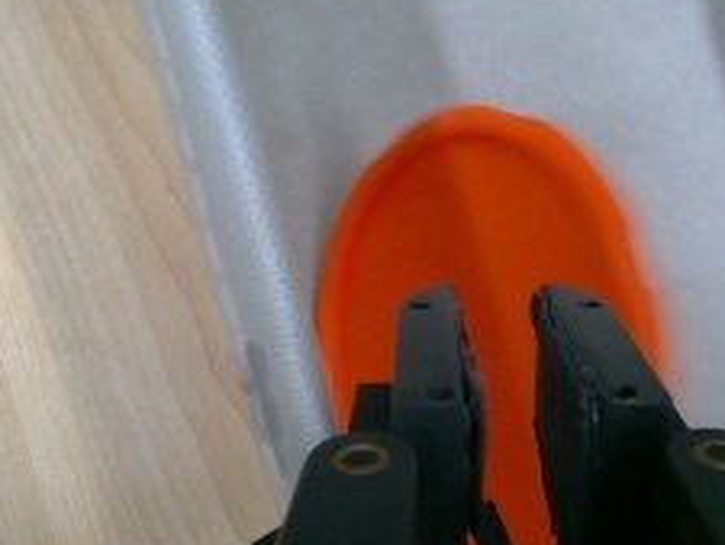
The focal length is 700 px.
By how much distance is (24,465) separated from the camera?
26.6cm

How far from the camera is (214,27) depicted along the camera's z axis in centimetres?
27.5

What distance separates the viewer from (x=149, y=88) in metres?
0.272

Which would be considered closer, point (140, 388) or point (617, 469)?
point (617, 469)

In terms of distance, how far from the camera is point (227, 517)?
0.890 feet

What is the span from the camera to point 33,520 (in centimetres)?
26.6

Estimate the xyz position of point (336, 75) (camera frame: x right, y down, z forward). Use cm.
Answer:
(-0.9, -7.6, 27.8)

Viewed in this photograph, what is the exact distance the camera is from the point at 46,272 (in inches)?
10.54

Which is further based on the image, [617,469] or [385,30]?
[385,30]

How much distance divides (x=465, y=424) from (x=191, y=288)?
8.21 inches

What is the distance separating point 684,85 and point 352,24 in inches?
5.59

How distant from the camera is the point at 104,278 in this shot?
26.9 cm

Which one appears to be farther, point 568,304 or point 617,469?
point 568,304

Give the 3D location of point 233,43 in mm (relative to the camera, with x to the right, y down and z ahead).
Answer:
(-48, -87, 275)

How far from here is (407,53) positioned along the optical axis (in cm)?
28.0

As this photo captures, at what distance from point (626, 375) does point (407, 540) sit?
34mm

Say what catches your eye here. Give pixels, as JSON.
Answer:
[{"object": "disc", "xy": [484, 204]}]

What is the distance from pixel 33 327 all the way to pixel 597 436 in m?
0.242
